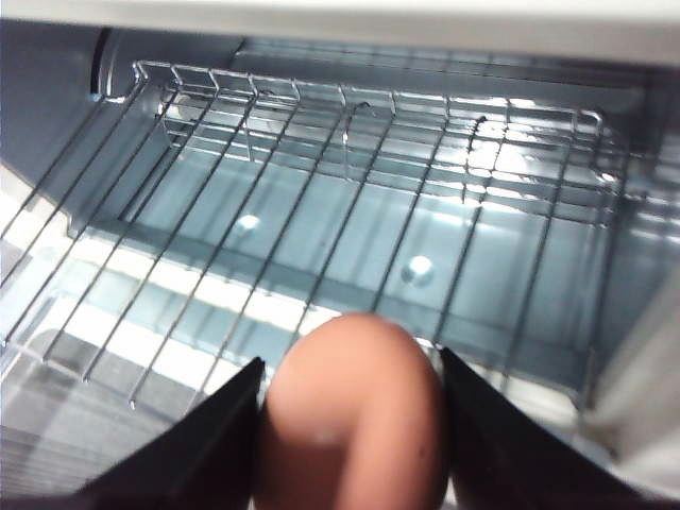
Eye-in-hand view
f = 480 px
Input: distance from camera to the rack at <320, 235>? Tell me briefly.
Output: 261 millimeters, roughly.
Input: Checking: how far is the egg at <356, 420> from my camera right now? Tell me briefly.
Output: Approximately 91 millimeters.
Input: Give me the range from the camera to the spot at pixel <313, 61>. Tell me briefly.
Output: Around 324 millimeters.
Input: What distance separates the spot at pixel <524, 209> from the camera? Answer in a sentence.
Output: It's about 241 millimeters away.
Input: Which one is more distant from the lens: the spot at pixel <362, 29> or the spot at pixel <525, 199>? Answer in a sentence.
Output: The spot at pixel <525, 199> is the more distant one.
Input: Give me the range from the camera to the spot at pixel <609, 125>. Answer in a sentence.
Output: The depth is 247 millimeters.
